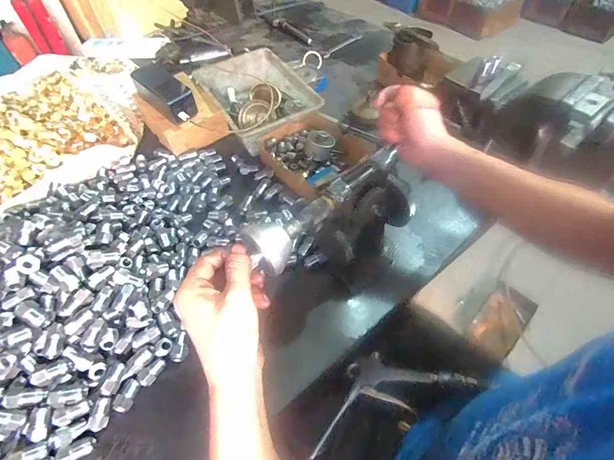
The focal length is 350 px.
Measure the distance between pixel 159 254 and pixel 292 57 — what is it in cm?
66.7

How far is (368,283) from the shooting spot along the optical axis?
0.49 metres

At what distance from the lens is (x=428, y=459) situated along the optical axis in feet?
1.36

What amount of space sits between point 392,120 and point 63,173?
55.2 centimetres

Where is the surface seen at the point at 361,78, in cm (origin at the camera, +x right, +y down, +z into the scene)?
(12.8, -35.6, 82.0)

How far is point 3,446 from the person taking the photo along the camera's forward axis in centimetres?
36.3

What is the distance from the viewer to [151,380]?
0.41m

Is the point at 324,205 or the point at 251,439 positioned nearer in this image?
the point at 251,439

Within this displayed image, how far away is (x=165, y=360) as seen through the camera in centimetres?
42.5

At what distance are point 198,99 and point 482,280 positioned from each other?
1.02m

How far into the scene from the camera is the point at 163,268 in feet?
1.51

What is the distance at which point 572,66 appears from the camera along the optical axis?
221.3cm

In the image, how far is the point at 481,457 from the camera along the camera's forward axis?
27.6cm

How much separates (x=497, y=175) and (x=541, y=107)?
0.684 feet

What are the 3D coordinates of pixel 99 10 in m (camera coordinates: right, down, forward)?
(-1.059, -1.121, 1.781)

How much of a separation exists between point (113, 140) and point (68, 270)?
0.39 m

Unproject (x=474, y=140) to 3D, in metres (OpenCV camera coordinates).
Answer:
(0.300, -0.160, 0.626)

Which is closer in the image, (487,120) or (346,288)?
(346,288)

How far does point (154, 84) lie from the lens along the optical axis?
61.9 cm

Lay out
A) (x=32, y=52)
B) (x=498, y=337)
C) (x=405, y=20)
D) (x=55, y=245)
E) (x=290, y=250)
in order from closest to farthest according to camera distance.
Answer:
(x=290, y=250)
(x=55, y=245)
(x=498, y=337)
(x=32, y=52)
(x=405, y=20)

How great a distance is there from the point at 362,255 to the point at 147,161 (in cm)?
43.2

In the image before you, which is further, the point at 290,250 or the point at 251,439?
the point at 290,250

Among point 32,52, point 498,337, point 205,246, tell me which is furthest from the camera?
point 32,52
